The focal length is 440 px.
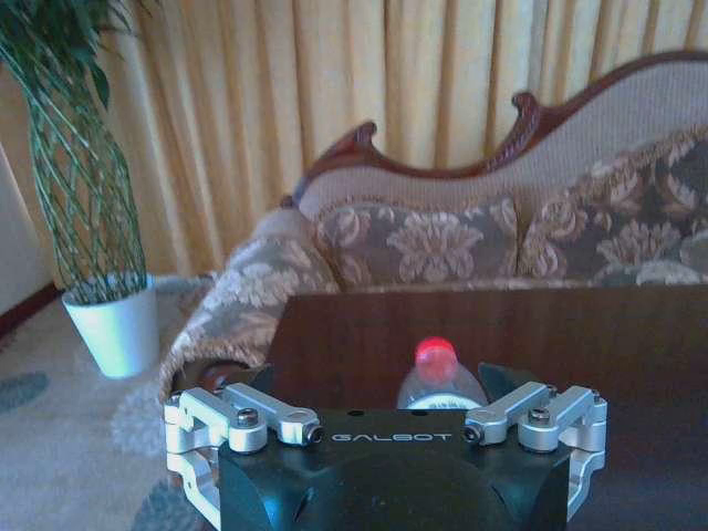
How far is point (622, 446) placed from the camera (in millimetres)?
307

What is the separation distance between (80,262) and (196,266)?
0.74 metres

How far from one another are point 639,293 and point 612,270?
0.99 m

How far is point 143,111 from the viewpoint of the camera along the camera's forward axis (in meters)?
2.03

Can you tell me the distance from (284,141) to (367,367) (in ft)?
6.21

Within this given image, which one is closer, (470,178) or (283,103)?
(470,178)

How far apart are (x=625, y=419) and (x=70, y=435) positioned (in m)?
1.70

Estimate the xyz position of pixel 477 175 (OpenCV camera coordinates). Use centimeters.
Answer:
(44.6, -35.7, 161.1)

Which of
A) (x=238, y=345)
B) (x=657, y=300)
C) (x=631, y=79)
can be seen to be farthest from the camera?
(x=631, y=79)

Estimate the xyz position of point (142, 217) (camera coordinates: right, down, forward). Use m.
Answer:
(-1.114, -0.282, 2.248)

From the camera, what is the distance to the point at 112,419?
152.6 cm

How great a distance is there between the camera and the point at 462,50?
1935mm

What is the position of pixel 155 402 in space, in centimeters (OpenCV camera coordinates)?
(-71.8, 46.6, 154.3)

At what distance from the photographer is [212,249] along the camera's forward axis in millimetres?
2309

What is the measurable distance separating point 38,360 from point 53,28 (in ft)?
4.42

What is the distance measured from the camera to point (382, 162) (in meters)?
1.61

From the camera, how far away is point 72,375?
5.780ft

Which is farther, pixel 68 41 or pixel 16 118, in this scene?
pixel 16 118

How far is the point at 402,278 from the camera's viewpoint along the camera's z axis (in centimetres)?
142.1

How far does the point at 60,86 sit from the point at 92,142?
18.3 centimetres

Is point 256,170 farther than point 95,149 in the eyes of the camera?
Yes

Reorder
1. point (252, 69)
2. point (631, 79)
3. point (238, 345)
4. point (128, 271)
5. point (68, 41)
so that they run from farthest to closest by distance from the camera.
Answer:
1. point (252, 69)
2. point (128, 271)
3. point (631, 79)
4. point (68, 41)
5. point (238, 345)

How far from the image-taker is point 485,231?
1443 mm
